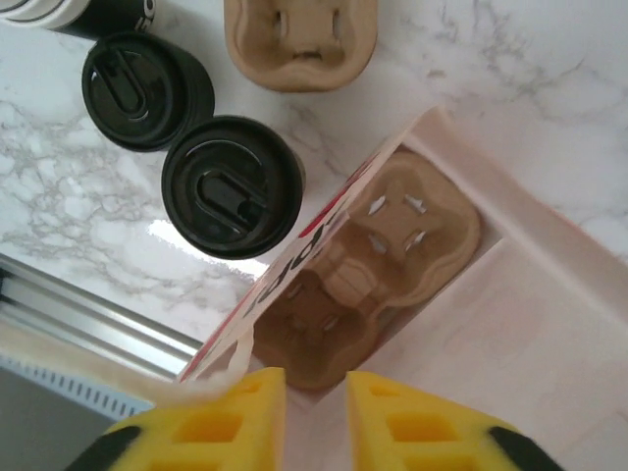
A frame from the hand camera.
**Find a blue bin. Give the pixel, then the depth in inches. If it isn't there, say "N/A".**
N/A

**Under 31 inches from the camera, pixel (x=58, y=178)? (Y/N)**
Y

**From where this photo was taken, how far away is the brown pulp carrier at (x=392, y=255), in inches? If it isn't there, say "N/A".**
~13.3 inches

